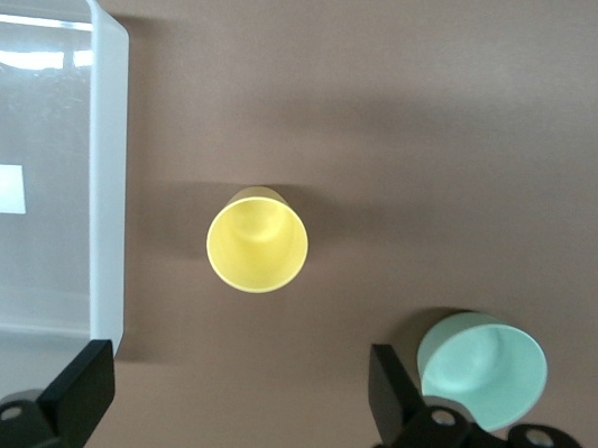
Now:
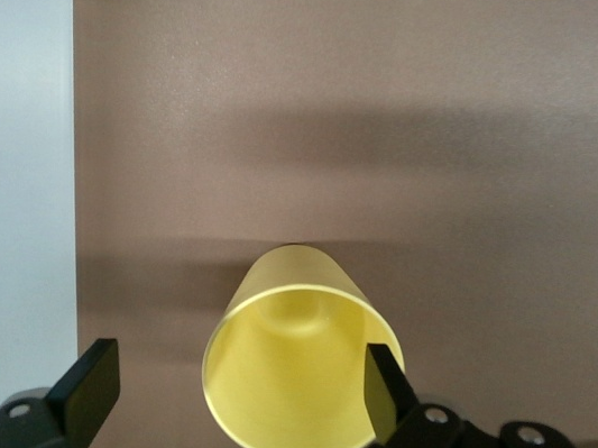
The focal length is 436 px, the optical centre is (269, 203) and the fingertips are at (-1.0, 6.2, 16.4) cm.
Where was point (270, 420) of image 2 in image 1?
[241, 274]
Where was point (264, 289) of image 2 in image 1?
[236, 200]
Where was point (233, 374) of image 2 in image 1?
[221, 252]
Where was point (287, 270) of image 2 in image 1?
[250, 194]
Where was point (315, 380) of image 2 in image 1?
[265, 260]
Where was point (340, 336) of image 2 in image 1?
[280, 239]
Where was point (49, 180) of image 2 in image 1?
[117, 146]
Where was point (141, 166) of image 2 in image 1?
[166, 138]
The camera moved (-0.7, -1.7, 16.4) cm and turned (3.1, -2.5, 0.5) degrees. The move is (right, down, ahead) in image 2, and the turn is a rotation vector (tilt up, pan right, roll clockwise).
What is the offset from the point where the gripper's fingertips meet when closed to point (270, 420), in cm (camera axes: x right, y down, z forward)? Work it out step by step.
Same point in image 1: (241, 274)
Lens distortion: small
Corrected for the turn = (241, 274) rotated by (-3.1, 2.5, -0.5) degrees = (261, 298)
Disparity in y = 298 - 420 = -122 px
Pixels from centre = 298 - 203 = 95 px
Depth = (focal length * move down - pixels from centre * move ahead) / disparity = (436 * (-1.7) - 95 * 16.4) / (-122) = (-741.2 - 1558) / (-122) = -2299.2 / (-122) = 18.8 cm
Right of the camera = (x - centre x) * depth / focal length = (270 - 269) * 18.8 / 436 = 0.0 cm
Down from the camera = (y - centre y) * depth / focal length = (420 - 203) * 18.8 / 436 = 9.4 cm
From the fingertips = (right, down, depth) - fingertips = (0.0, 9.4, 18.8) - (-1.0, 6.2, 16.4) = (1.0, 3.2, 2.4) cm
Between the fingers? no
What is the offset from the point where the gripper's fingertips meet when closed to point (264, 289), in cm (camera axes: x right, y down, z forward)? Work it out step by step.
Same point in image 1: (236, 200)
Lens distortion: small
Corrected for the turn = (236, 200) rotated by (-3.1, 2.5, -0.5) degrees = (255, 224)
Disparity in y = 224 - 289 = -65 px
Pixels from centre = 224 - 203 = 21 px
Depth = (focal length * move down - pixels from centre * move ahead) / disparity = (436 * (-1.7) - 21 * 16.4) / (-65) = (-741.2 - 344.4) / (-65) = -1085.6 / (-65) = 16.7 cm
Right of the camera = (x - centre x) * depth / focal length = (264 - 269) * 16.7 / 436 = -0.2 cm
Down from the camera = (y - centre y) * depth / focal length = (289 - 203) * 16.7 / 436 = 3.3 cm
From the fingertips = (right, down, depth) - fingertips = (-0.2, 3.3, 16.7) - (-1.0, 6.2, 16.4) = (0.8, -2.9, 0.3) cm
Between the fingers? no
